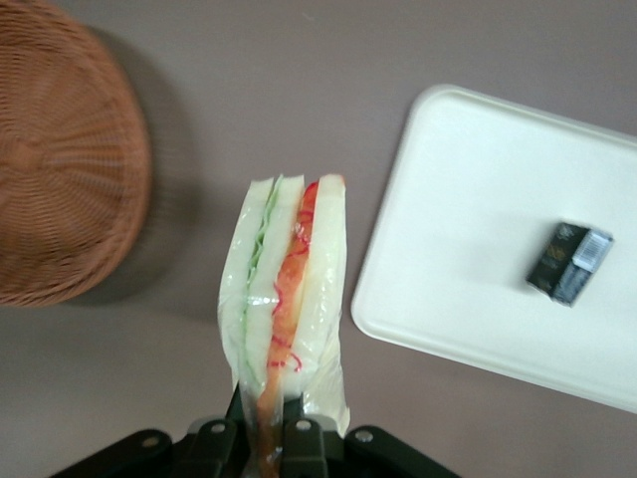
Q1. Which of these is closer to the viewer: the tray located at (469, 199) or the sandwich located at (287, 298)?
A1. the sandwich

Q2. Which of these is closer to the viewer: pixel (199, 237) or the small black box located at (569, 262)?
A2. the small black box located at (569, 262)

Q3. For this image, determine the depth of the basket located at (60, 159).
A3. roughly 39.5 centimeters

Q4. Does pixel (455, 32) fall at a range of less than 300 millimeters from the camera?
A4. no

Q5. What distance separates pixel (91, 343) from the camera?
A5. roughly 45.5 centimeters

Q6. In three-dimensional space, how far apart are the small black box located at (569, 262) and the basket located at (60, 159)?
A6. roughly 51.1 centimeters

